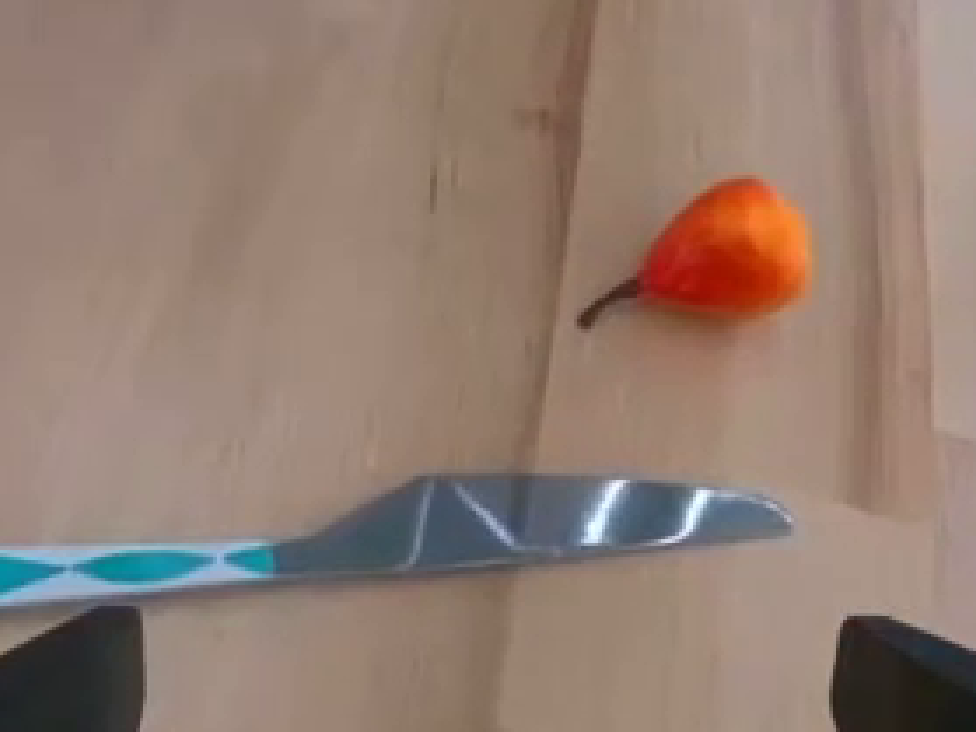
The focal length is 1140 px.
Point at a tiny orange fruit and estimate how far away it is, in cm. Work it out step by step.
Position in the image: (725, 250)
Endpoints: (690, 200), (695, 315)
Size in the image = √((695 - 690)² + (315 - 200)²) = 115 px
True size ≈ 2.4 cm
Depth = focal length · true size / size in the image = 1140 · 2.4 / 115 = 23.8 cm
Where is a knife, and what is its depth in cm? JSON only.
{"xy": [99, 562], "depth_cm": 18.8}
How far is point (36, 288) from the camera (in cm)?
21.2
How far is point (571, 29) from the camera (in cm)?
27.6
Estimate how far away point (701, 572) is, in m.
0.227
